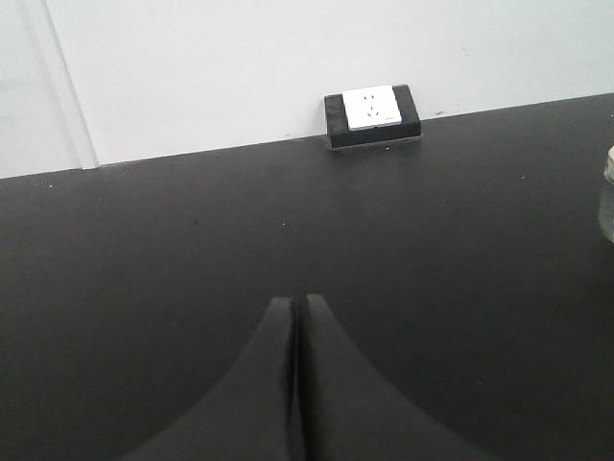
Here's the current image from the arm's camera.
### What's the depth to the surface at (165, 209), in centimeters? Answer in JSON.
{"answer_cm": 63.7}

### Checking: how far is the surface at (208, 413) from the jar at (606, 197), in centimeters? Answer in JSON.
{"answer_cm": 44.4}

### How far does the jar at (606, 197) lie from the point of view of this shot, in centimeters? Answer in JSON.
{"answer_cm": 41.0}

### How far into the scene is the surface at (549, 146), counting from the camera, in centimeters? Answer in JSON.
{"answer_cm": 65.4}

### How far does the surface at (486, 265) lie from the point of view of this shot, in centimeters? Answer in JSON.
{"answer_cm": 42.2}

### Which is farther from the spot the photo was taken from, the surface at (208, 413) or the surface at (81, 327)? Answer in JSON.
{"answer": "surface at (81, 327)"}

